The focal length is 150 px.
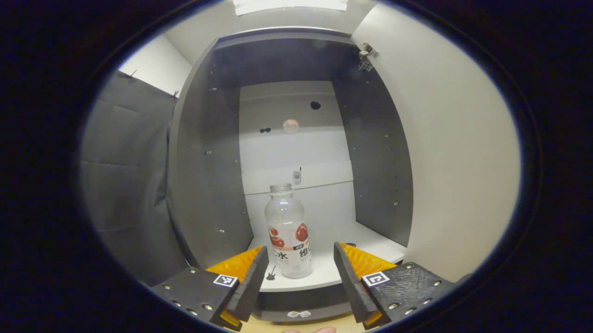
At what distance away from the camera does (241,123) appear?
1.641ft

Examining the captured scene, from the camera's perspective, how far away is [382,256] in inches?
9.92

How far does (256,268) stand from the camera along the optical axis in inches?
3.58

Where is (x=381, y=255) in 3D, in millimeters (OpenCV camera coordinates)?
(209, 241, 259)

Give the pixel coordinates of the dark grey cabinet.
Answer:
(206, 175)

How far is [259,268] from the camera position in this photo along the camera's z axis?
0.318 ft

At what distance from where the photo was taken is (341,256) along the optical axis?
0.10m

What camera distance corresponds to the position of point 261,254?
112 millimetres

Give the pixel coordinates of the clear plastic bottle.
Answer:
[287,231]

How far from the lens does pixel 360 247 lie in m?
0.33

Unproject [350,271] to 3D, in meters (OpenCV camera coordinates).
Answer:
(0.041, 0.086, 0.079)

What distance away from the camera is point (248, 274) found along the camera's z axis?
80 millimetres
